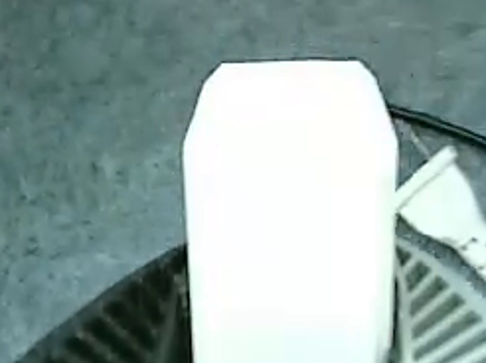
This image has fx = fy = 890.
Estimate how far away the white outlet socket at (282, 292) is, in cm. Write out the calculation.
Actual span ≈ 2.5 cm
Edge pixels: (190, 292), (392, 292)
Apparent span = 392 − 190 = 202 px
Distance from the camera = focal length × actual span ÷ apparent span = 890 × 2.5 ÷ 202 = 11.0 cm
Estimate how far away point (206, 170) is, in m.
0.107
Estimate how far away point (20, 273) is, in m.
0.289
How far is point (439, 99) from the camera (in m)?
0.247
